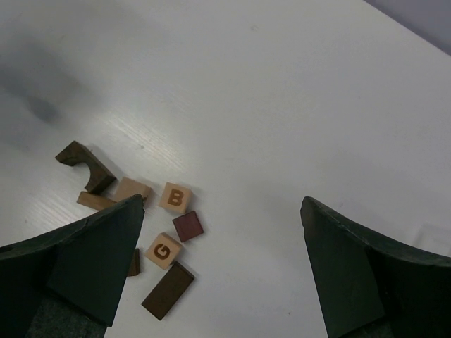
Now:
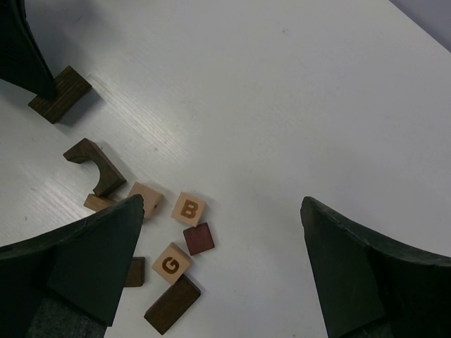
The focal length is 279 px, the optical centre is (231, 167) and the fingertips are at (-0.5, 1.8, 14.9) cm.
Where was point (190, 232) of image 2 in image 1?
[179, 221]
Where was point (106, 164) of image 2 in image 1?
[95, 163]
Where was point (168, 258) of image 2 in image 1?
[159, 244]
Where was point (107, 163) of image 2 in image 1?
[96, 162]
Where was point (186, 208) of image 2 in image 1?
[172, 197]
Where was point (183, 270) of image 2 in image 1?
[174, 255]
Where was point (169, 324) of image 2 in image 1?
[166, 310]
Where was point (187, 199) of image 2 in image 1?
[172, 188]
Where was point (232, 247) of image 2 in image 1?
[221, 232]
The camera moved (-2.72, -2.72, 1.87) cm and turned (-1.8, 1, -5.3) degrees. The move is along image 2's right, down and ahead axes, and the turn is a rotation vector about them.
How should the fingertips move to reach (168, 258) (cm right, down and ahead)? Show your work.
Same point in image 1: (159, 244)
Lens distortion: small
With the camera's turn undone = (159, 244) rotated by (1.8, -1, 5.3) degrees = (148, 228)
Disparity in y = 228 − 258 = -30 px
Pixels from centre = 228 − 167 = 61 px
Depth = (focal length × move down − pixels from centre × move ahead) / disparity = (279 × (-2.72) − 61 × 1.87) / (-30) = (-758.88 − 114.07) / (-30) = -872.95 / (-30) = 29.1 cm
Right of the camera = (x − centre x) × depth / focal length = (168 − 231) × 29.1 / 279 = -6.6 cm
Down from the camera = (y − centre y) × depth / focal length = (258 − 167) × 29.1 / 279 = 9.5 cm
Offset = (right, down, depth) − fingertips = (-6.6, 9.5, 29.1) − (-0.5, 1.8, 14.9) = (-6.1, 7.7, 14.2) cm
Between the fingers? no
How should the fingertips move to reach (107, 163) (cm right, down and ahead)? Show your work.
Same point in image 1: (96, 162)
Lens distortion: small
With the camera's turn undone = (96, 162) rotated by (1.8, -1, 5.3) degrees = (91, 140)
Disparity in y = 140 − 163 = -23 px
Pixels from centre = 140 − 167 = -27 px
Depth = (focal length × move down − pixels from centre × move ahead) / disparity = (279 × (-2.72) − (-27) × 1.87) / (-23) = (-758.88 − (-50.49)) / (-23) = -708.39 / (-23) = 30.8 cm
Right of the camera = (x − centre x) × depth / focal length = (107 − 231) × 30.8 / 279 = -13.7 cm
Down from the camera = (y − centre y) × depth / focal length = (163 − 167) × 30.8 / 279 = -0.4 cm
Offset = (right, down, depth) − fingertips = (-13.7, -0.4, 30.8) − (-0.5, 1.8, 14.9) = (-13.2, -2.2, 15.9) cm
Between the fingers? no
